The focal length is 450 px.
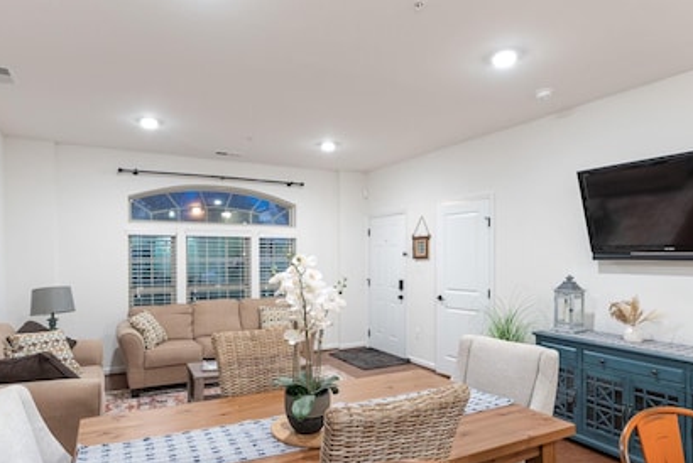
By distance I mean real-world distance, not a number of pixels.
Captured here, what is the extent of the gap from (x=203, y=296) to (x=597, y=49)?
4861 millimetres

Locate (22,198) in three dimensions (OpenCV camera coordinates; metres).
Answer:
(-3.43, -0.34, 4.71)

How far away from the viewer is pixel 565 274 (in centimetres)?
393

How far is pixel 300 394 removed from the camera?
161cm

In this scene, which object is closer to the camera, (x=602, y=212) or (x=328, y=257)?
(x=602, y=212)

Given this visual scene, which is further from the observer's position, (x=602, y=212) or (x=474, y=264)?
(x=474, y=264)

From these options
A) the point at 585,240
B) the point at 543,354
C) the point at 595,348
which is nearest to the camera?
the point at 543,354

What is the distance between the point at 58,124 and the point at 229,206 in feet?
7.23

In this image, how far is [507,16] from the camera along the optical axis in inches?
98.1

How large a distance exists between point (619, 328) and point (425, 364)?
2524mm

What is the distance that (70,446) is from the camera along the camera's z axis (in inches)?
99.9

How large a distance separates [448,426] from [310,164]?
17.1ft

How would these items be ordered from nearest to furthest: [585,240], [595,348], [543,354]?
1. [543,354]
2. [595,348]
3. [585,240]

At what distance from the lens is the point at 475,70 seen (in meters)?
3.17

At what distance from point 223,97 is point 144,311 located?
2.76 meters

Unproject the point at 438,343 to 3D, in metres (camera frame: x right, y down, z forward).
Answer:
(1.09, 1.35, 5.29)

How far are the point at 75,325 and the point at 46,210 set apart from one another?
4.30 ft

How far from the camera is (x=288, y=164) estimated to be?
6182mm

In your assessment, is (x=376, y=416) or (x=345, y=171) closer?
(x=376, y=416)

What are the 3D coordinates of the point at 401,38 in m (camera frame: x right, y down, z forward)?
(0.31, -1.11, 2.72)

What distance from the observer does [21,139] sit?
4749mm

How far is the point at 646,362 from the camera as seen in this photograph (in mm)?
2928

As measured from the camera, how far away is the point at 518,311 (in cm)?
430
